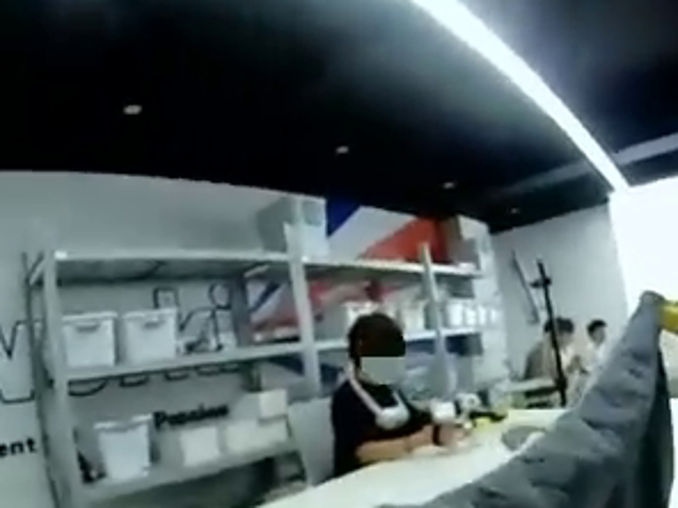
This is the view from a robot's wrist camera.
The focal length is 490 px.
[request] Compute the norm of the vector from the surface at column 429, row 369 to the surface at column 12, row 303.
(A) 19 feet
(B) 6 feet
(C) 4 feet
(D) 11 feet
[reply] D
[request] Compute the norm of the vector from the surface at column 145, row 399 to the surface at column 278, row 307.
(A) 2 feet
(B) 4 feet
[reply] B
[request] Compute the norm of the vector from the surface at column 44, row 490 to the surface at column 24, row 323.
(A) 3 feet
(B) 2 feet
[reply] A
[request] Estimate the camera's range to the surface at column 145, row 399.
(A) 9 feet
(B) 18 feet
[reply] A
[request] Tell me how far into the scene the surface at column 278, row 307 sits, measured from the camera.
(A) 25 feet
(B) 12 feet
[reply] B
